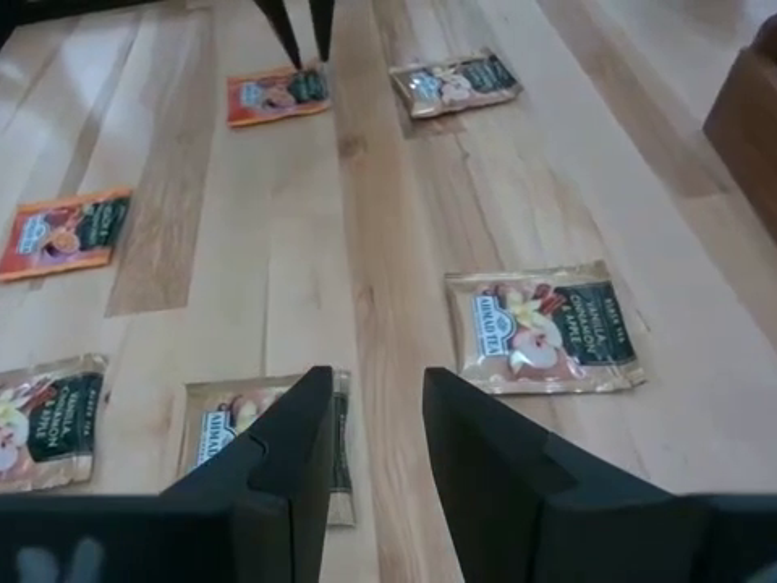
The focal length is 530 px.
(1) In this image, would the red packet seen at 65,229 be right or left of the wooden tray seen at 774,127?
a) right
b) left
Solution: b) left
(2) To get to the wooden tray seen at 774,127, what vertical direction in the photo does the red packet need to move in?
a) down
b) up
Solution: b) up
